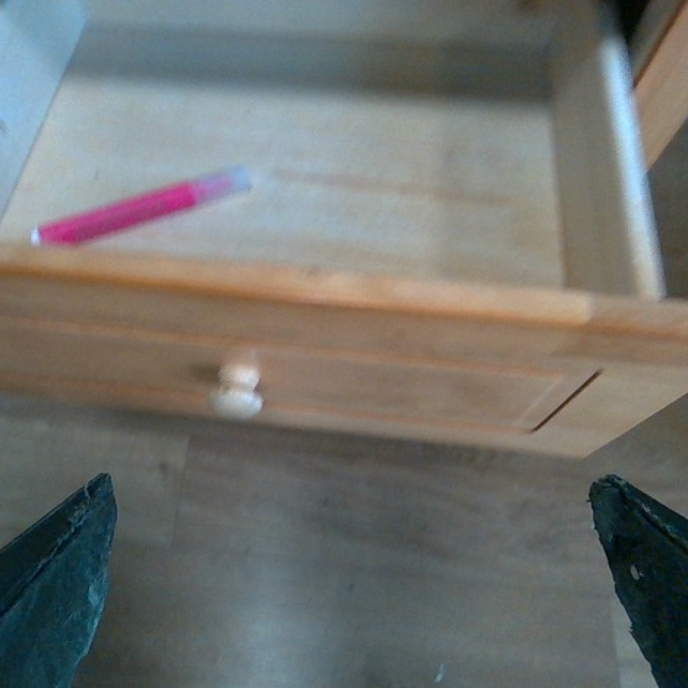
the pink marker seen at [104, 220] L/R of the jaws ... left
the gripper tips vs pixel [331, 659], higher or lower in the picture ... higher
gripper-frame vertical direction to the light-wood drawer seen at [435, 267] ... down
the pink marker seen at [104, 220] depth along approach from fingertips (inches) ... 10.2
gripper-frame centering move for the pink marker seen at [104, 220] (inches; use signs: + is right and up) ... (-4.7, -1.2)
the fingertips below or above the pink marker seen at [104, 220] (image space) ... below
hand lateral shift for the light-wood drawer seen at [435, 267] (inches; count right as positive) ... 2.8
